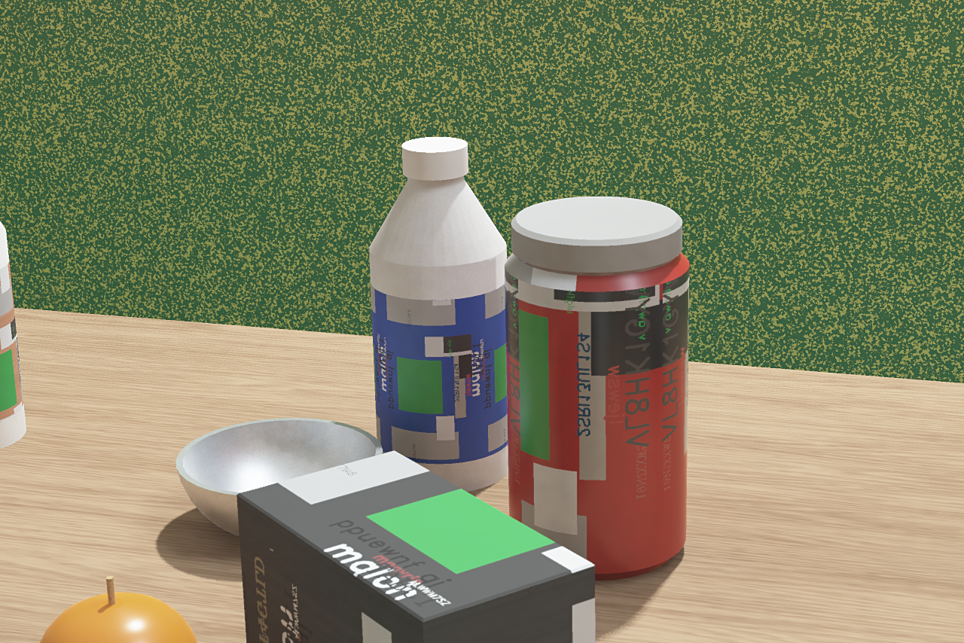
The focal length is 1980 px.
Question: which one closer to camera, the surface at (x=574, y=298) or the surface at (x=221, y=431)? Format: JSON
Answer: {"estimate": "surface at (x=574, y=298)"}

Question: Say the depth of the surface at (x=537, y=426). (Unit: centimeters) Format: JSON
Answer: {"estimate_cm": 81.3}

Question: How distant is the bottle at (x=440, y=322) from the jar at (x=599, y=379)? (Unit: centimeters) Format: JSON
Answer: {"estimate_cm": 12.0}

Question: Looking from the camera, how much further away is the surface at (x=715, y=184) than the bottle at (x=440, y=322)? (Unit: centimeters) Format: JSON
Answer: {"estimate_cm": 39.5}

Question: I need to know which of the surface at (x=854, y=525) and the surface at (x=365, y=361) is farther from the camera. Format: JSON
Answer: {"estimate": "surface at (x=365, y=361)"}

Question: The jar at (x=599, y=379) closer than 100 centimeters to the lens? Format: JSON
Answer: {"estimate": true}

